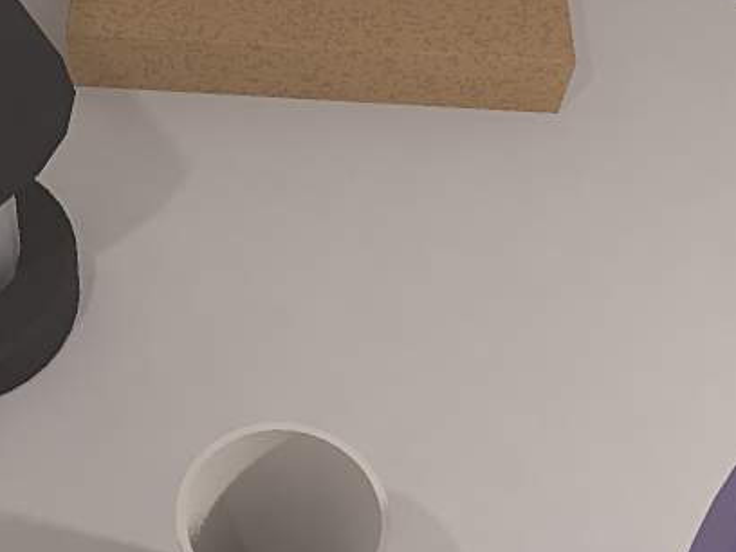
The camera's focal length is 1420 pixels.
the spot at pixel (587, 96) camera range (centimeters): 74
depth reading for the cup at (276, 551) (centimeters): 54
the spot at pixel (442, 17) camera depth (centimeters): 71
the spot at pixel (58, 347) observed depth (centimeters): 60
